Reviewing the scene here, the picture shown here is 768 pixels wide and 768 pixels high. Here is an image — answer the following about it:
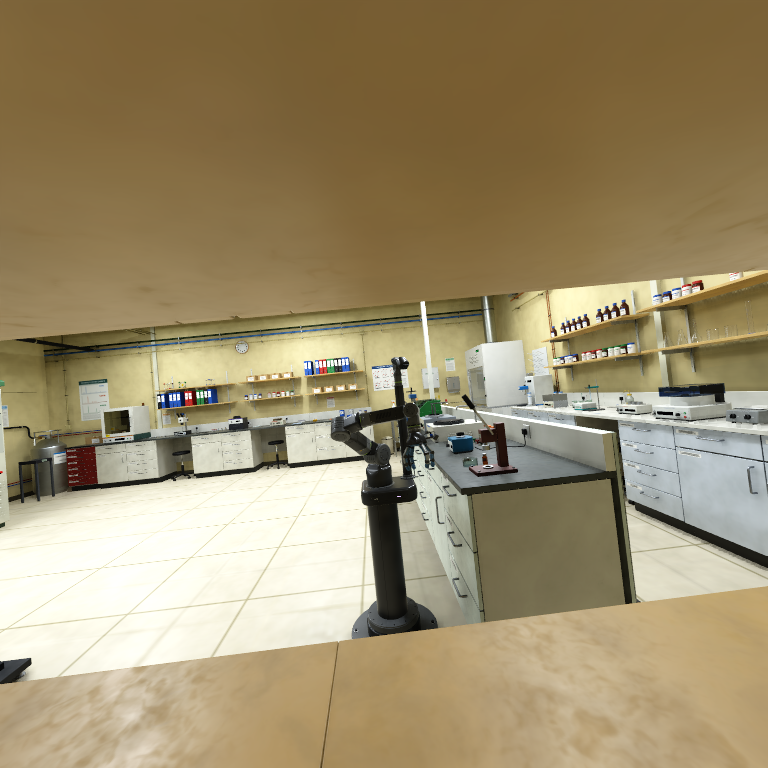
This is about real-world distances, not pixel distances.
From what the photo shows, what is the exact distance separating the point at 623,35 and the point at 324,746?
2.204 feet

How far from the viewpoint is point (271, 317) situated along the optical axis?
770.1cm

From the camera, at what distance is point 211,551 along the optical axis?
3.271 metres

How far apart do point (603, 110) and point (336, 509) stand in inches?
172.73

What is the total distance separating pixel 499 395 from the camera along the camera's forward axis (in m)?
6.507

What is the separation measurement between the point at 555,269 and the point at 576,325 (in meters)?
5.021

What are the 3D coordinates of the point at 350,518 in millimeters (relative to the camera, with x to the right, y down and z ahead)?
(-372, 1495, 3776)

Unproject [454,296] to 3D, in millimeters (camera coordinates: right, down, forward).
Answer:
(60, -75, 291)

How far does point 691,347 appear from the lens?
3112mm

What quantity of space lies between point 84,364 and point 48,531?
4.513 metres

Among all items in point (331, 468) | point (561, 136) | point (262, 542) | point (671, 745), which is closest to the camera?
point (561, 136)

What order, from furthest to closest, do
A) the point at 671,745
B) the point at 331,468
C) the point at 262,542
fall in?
the point at 331,468 → the point at 262,542 → the point at 671,745

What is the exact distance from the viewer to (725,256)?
245 mm

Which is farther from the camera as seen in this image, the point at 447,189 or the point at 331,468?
the point at 331,468

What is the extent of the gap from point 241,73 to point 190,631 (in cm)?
283.8

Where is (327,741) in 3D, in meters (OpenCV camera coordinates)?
(-0.074, 0.469, 0.446)

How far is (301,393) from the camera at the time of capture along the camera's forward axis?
767.1cm

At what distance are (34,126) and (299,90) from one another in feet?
0.215

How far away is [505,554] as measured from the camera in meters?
1.480

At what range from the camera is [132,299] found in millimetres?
210

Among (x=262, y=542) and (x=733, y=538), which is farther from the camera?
(x=262, y=542)

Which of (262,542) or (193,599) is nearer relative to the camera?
(193,599)

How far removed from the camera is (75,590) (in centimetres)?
277.5
